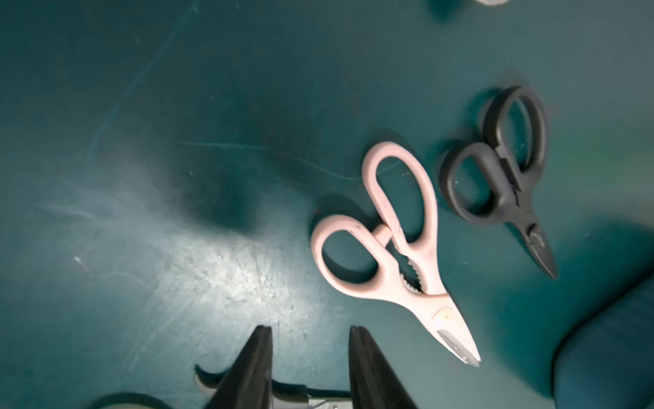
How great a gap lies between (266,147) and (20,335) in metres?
0.13

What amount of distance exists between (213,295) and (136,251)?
3.9 cm

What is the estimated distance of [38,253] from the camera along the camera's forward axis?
0.09m

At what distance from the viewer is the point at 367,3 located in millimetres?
104

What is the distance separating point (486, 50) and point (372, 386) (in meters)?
0.15

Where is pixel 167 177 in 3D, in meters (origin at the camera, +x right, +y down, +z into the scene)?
(-0.066, -0.010, 0.098)

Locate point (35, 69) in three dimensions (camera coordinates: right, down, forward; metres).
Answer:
(-0.095, -0.041, 0.074)

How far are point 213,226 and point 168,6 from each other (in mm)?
79

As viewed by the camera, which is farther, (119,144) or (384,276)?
(384,276)

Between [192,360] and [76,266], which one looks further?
[192,360]

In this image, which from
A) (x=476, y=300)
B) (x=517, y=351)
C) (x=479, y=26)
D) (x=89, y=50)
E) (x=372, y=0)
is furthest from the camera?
(x=517, y=351)

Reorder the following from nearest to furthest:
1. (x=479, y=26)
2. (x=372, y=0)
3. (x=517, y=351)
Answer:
(x=372, y=0) → (x=479, y=26) → (x=517, y=351)

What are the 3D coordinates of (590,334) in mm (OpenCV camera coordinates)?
(255, 119, 260)

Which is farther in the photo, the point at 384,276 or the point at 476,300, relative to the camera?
the point at 476,300

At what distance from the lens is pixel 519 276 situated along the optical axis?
209mm

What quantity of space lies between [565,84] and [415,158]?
0.11 meters

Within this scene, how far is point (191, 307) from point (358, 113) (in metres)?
0.12

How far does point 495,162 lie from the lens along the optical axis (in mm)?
145

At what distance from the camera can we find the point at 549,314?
0.24 m

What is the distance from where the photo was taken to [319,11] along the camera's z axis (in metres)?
0.10

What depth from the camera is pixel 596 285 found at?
25.7 cm

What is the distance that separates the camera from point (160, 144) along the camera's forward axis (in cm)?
9.4

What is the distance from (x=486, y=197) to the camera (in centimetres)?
16.7
